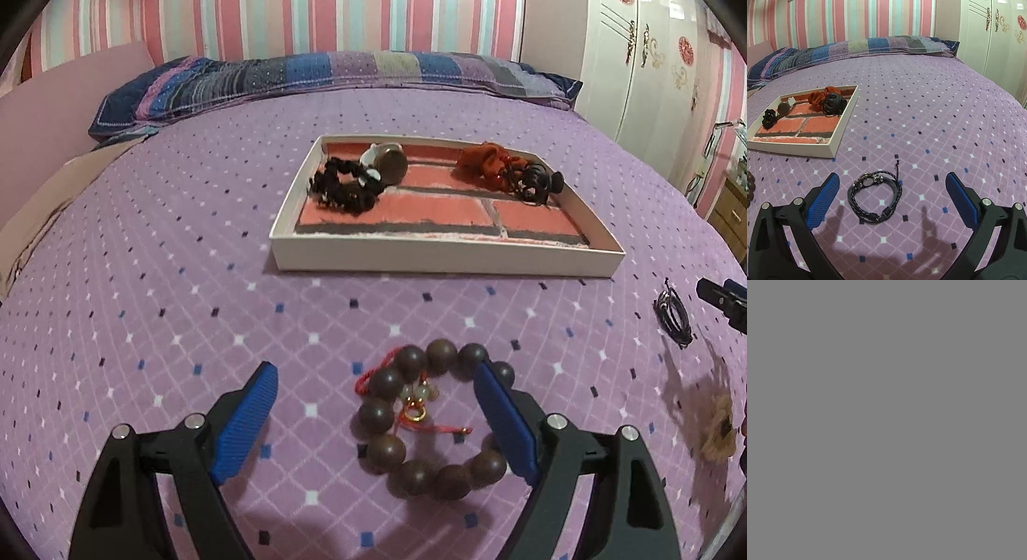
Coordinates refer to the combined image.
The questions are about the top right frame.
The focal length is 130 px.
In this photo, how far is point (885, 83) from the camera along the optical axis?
0.442 meters

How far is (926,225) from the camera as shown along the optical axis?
13.1 cm

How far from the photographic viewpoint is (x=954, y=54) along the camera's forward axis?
0.934 metres

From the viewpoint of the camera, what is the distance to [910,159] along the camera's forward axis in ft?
0.686

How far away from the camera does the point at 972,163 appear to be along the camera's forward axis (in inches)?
7.45

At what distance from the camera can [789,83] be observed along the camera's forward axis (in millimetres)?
588

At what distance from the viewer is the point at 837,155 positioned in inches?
8.65

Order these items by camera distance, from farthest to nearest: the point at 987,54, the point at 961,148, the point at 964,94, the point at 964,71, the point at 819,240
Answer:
the point at 987,54
the point at 964,71
the point at 964,94
the point at 961,148
the point at 819,240

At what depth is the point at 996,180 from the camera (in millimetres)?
160

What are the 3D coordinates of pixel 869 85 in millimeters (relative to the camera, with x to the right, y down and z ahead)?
(-63, -191, 437)

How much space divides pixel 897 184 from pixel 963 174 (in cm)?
10.5

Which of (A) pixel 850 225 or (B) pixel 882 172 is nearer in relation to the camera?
(A) pixel 850 225

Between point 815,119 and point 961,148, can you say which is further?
point 815,119

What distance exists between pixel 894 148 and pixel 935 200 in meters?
0.113

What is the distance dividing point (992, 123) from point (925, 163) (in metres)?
0.249

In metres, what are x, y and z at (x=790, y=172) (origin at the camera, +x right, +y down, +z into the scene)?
(-0.172, 0.058, 0.187)

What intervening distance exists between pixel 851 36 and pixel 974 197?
180.5 centimetres

